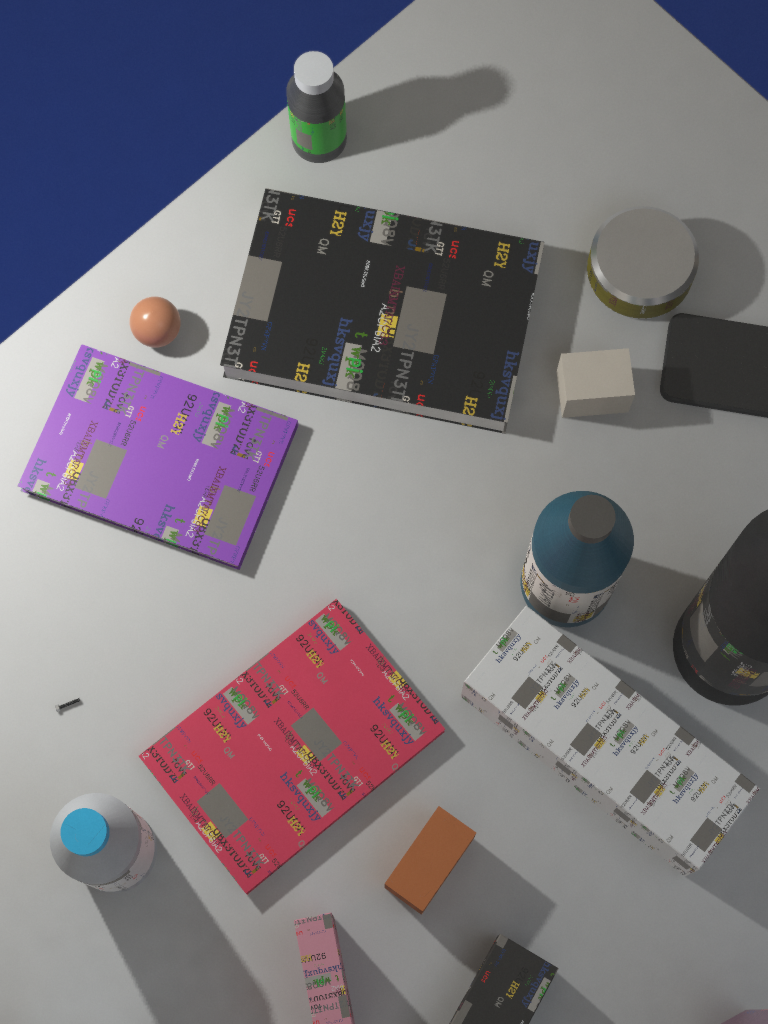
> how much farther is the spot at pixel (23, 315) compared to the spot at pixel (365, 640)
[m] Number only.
0.86
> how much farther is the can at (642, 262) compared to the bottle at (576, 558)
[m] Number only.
0.18
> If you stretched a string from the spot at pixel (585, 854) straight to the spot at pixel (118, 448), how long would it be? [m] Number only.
0.47
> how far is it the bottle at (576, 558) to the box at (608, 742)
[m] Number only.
0.14
